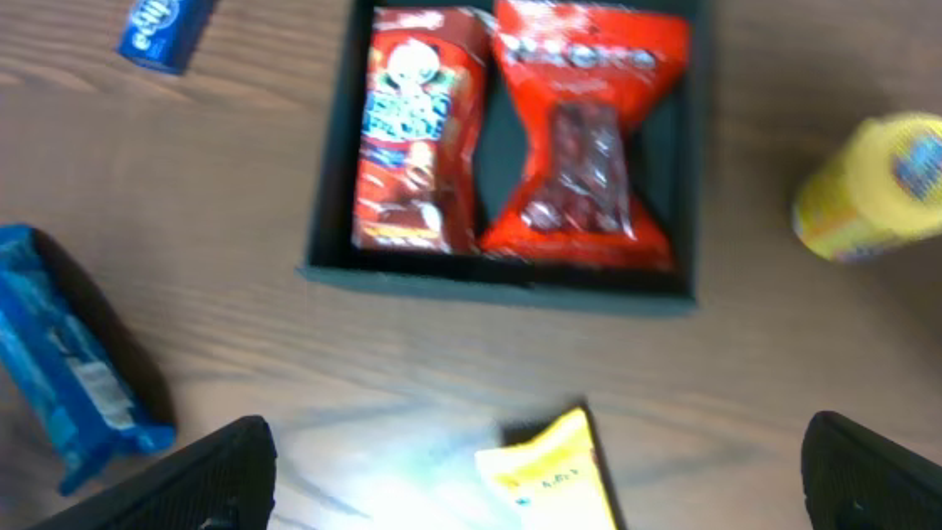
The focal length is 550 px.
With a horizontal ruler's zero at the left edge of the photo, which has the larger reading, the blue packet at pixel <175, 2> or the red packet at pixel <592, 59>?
the red packet

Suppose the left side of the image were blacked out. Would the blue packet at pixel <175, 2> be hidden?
yes

